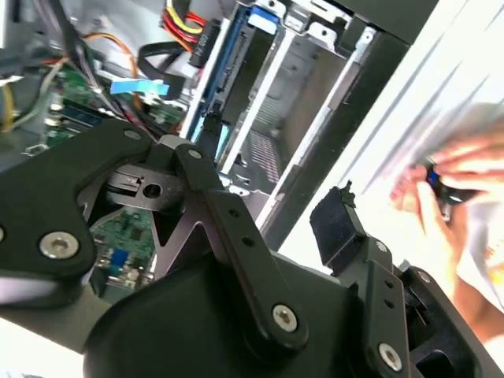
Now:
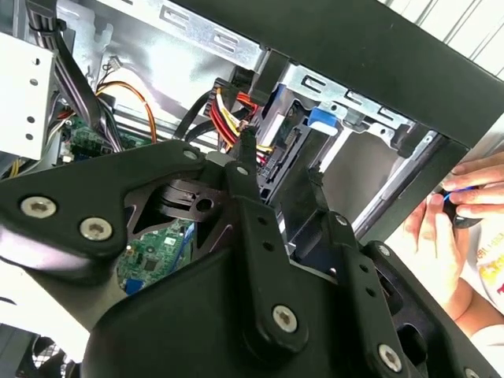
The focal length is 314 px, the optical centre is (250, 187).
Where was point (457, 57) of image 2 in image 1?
out of view
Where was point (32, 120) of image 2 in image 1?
out of view
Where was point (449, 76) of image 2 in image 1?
out of view
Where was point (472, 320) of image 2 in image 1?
[483, 327]
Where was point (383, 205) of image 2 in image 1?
[332, 115]
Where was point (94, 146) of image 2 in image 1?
[84, 100]
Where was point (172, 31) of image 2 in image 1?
out of view
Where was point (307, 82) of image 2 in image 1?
out of view
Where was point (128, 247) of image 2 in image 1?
hidden
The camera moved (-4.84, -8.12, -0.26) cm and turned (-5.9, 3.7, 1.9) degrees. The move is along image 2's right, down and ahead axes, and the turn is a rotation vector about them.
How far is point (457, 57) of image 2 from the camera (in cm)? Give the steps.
Match in image 1: out of view, so can't triangulate
Estimated depth ≈ 14.8 cm
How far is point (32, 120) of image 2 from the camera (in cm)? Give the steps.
Match in image 1: out of view, so can't triangulate
Estimated depth ≈ 15.4 cm
